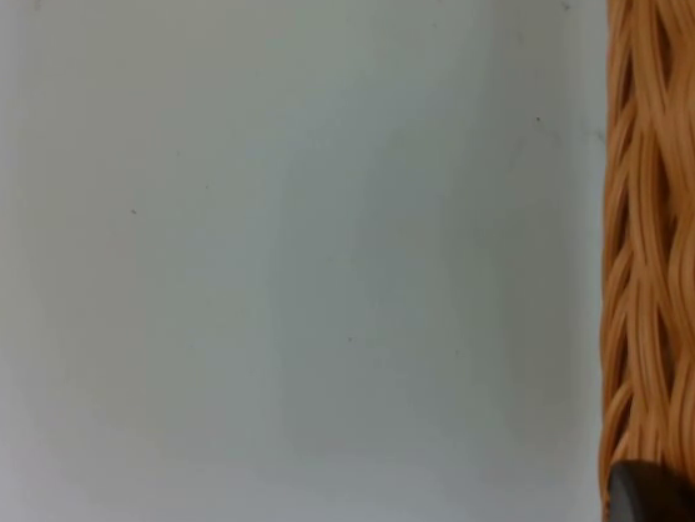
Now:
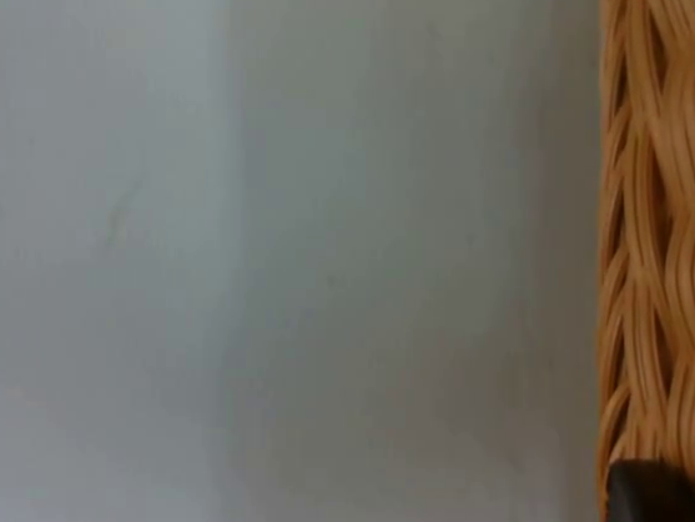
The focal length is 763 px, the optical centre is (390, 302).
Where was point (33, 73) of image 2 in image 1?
out of view
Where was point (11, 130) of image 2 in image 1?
out of view
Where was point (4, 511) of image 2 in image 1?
out of view
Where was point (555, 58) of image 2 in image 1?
out of view
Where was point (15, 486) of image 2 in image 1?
out of view
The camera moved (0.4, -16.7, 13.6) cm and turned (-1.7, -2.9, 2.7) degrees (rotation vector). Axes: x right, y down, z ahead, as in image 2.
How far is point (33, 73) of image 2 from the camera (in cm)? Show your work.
Same point in image 1: out of view, so can't triangulate
Depth by eye ≈ 15.6 cm
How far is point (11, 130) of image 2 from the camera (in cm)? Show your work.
Same point in image 1: out of view, so can't triangulate
Depth by eye ≈ 15.3 cm
